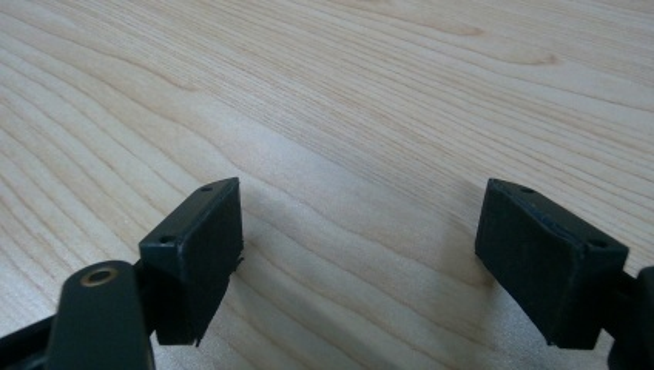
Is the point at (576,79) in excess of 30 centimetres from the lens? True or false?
false
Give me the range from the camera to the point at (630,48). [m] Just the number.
0.142
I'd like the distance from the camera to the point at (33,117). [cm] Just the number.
13.0
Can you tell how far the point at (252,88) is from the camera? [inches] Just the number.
5.3
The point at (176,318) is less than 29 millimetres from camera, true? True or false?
false
